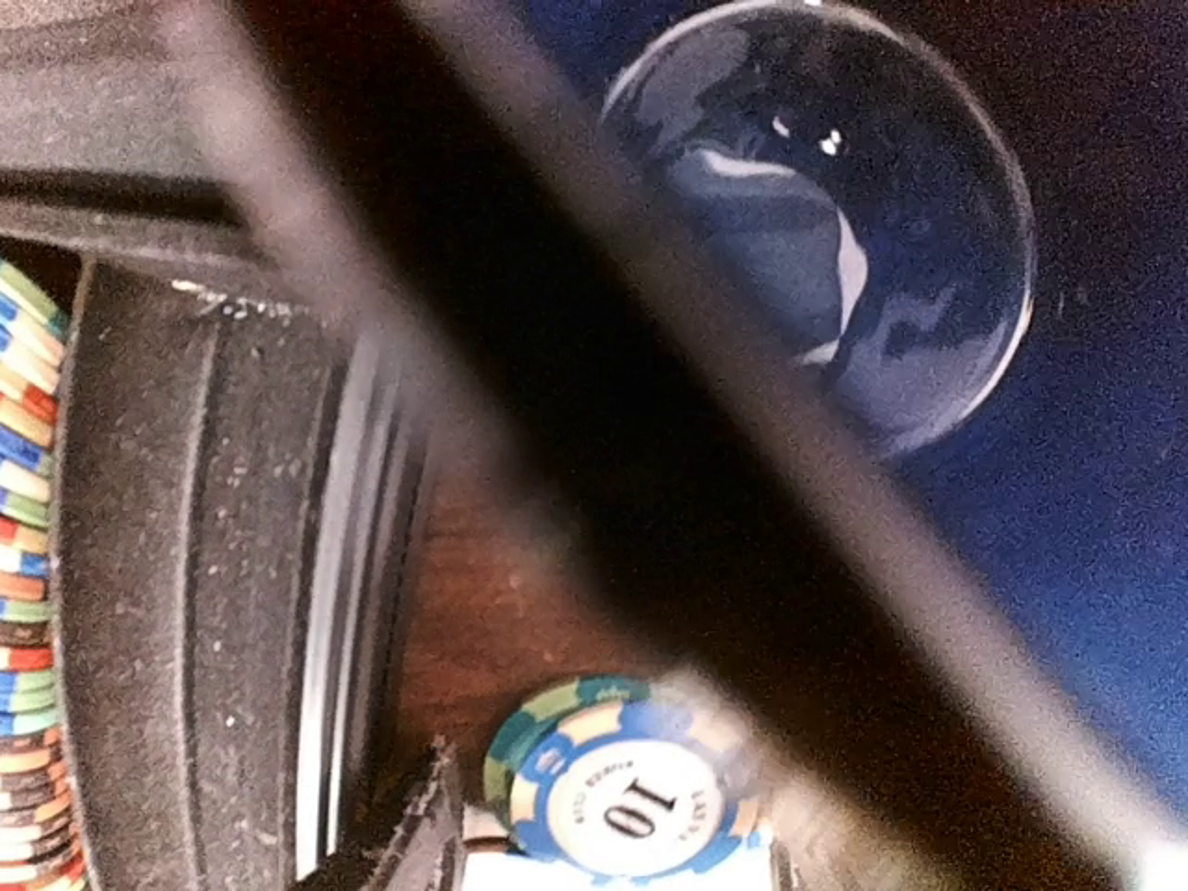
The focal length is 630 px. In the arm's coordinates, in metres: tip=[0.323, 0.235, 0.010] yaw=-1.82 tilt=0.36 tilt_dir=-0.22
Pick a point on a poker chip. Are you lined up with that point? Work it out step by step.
Poker chip: pixel (637, 793)
Spot straight below the gripper: (613, 778)
Gap right in the image ≈ 0.003 m
Gap up in the image ≈ -0.001 m
Image right, in the arm's axes = (cos(yaw), sin(yaw)) = (cos(-1.82), sin(-1.82)) = (-0.247, -0.969)
Image up, in the arm's axes = (-sin(yaw), cos(yaw)) = (0.969, -0.247)
Move = gap right × image right + gap up × image up = 0.003 × (-0.247, -0.969) + (-0.001) × (0.969, -0.247) = (-0.002, -0.003) m
Goal = tip + move = (0.323, 0.235) + (-0.002, -0.003) = (0.321, 0.232) m
Length of the move = √((-0.002)² + (-0.003)²) = 0.004 m
Lined up (within 0.02 m)? 0.004 < 0.02, so yes
